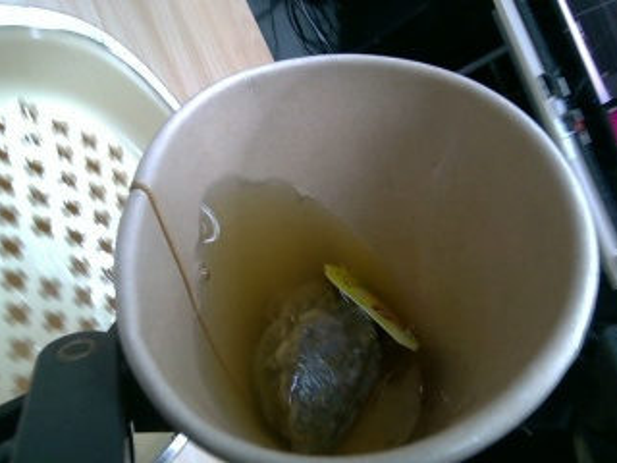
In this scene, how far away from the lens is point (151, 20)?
348 mm

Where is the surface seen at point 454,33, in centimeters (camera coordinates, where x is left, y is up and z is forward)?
(-60.5, 82.3, 175.0)

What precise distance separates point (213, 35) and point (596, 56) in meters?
1.65

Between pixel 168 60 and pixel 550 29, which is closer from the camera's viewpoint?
pixel 168 60

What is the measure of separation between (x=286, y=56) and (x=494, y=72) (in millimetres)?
839

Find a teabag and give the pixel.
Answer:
(321,367)

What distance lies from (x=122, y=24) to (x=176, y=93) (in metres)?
0.07

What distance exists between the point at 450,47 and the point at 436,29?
93mm

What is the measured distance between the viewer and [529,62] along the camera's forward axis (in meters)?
1.32

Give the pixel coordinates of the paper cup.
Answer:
[353,261]

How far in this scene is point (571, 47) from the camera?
5.035ft

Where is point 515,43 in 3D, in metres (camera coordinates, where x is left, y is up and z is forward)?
(-0.651, 0.591, 1.324)

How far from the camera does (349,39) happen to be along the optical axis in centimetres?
176.4

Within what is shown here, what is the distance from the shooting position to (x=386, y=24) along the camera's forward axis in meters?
1.60

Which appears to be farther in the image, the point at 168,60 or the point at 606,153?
the point at 606,153

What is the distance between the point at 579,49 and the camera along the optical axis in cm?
152.3

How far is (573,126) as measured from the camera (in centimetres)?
147.5

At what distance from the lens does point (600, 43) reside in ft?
4.91
